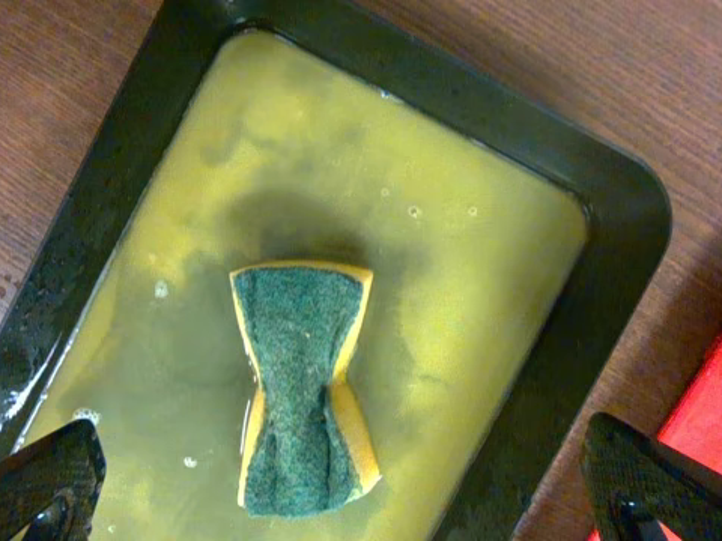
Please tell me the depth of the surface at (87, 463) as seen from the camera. 8.9 cm
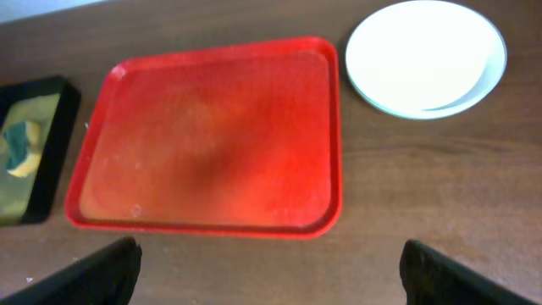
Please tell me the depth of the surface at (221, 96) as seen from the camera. 44.3 cm
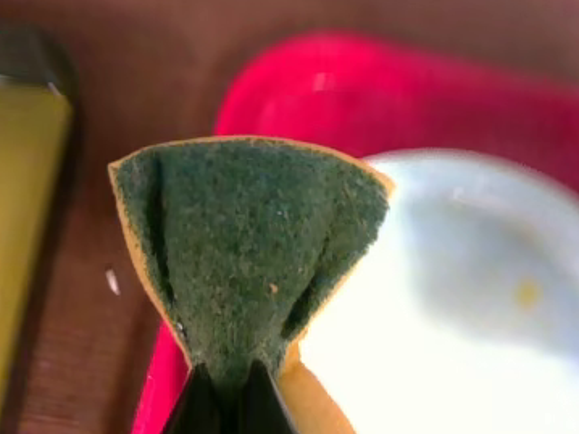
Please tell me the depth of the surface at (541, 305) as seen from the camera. 22.6 cm
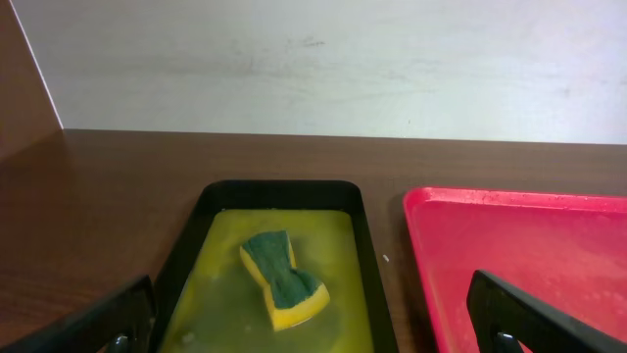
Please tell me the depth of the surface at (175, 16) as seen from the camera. 53.7 cm
